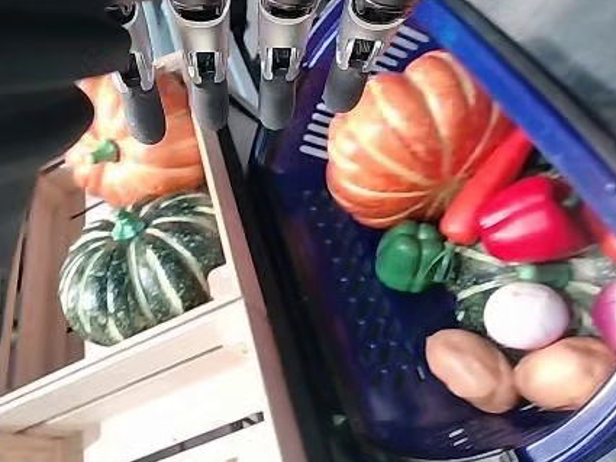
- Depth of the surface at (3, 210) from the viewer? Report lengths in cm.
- Roughly 5.6 cm from the viewpoint.
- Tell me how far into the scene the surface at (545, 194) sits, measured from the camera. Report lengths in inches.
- About 17.2 in.
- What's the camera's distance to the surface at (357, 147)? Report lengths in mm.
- I'd estimate 509 mm.
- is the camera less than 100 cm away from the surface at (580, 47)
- Yes.
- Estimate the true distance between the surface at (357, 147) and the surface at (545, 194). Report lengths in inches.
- It comes to 7.1 in.
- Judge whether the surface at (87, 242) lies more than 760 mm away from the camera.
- No.
